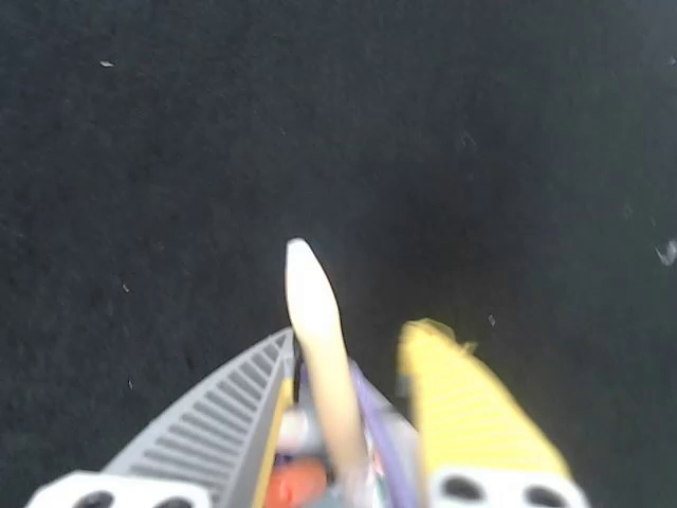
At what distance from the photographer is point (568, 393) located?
0.359 metres

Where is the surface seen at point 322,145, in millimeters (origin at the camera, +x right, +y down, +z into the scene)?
(-3, -58, 273)

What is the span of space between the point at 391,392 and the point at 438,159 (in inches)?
5.89

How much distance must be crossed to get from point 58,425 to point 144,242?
10.1 cm

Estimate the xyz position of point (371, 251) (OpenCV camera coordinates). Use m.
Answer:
(0.027, 0.002, 0.291)

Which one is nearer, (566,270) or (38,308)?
(38,308)

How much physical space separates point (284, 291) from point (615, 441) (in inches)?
11.97

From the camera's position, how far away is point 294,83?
10.40 inches

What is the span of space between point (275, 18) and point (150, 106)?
8.1 cm

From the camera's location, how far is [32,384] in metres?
0.237

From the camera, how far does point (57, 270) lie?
0.772 feet

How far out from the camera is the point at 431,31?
28.8 centimetres

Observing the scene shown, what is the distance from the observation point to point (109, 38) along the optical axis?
23.2 centimetres

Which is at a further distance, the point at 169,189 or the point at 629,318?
the point at 629,318

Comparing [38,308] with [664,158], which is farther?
[664,158]

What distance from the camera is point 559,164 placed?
0.332m

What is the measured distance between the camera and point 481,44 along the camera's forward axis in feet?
0.987

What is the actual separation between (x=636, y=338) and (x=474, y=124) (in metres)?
0.222

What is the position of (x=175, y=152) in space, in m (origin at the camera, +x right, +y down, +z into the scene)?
(-0.078, -0.049, 0.248)

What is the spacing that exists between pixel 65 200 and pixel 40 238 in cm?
2.1

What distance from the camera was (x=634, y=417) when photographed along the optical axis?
38.7 centimetres
